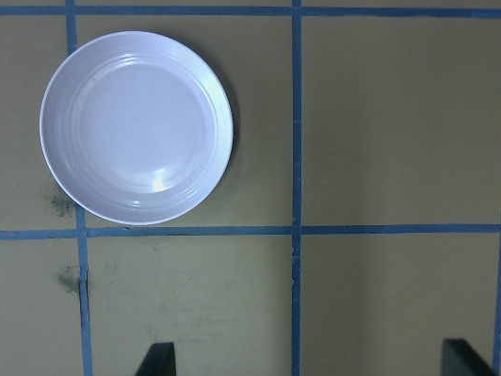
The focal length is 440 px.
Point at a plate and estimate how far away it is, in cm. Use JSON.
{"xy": [137, 127], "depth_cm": 47.3}
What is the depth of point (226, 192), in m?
0.486
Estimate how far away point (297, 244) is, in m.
0.495
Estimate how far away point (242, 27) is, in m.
0.469
